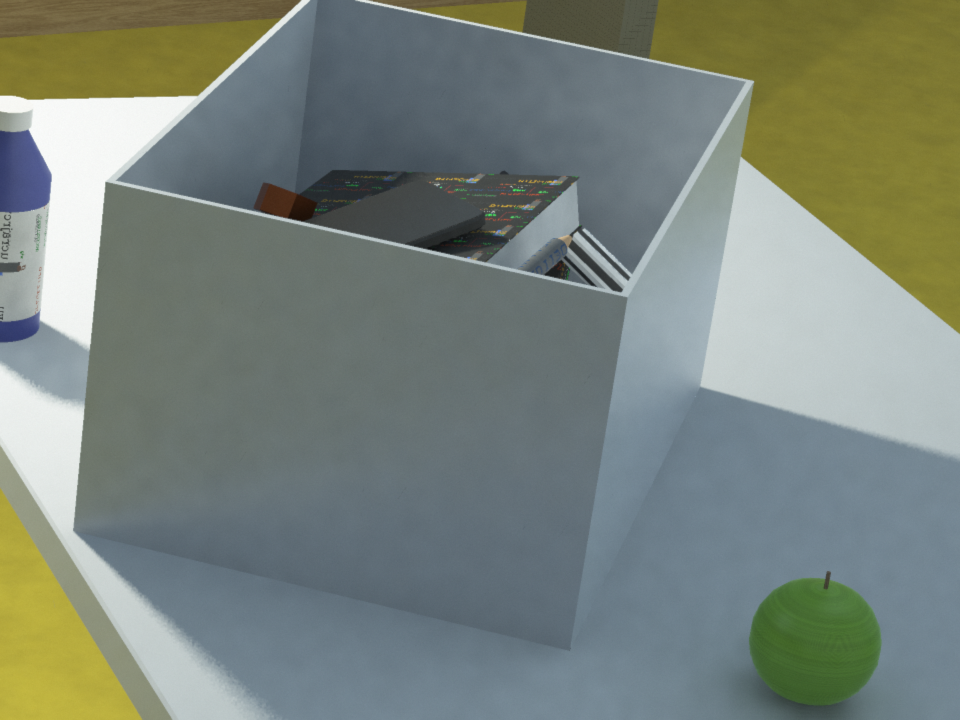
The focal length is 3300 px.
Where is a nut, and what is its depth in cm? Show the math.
Pixel: (284, 203)
Endpoints: (258, 195), (312, 215)
Size in the image = √((312 - 258)² + (215 - 195)²) = 58 px
True size ≈ 3.5 cm
Distance = focal length × true size / size in the image = 3300 × 3.5 / 58 = 199.1 cm
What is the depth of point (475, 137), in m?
2.202
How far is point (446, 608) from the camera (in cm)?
188.4
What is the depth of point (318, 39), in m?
2.204
